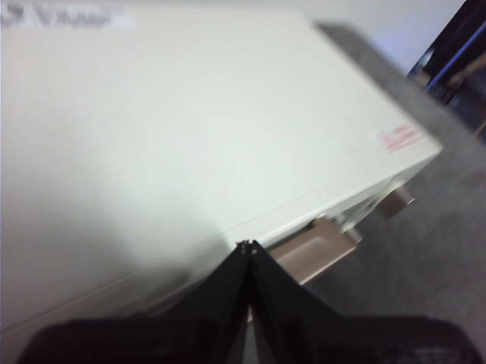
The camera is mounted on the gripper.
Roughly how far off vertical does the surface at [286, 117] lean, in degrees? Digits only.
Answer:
90
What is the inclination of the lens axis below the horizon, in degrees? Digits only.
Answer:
48
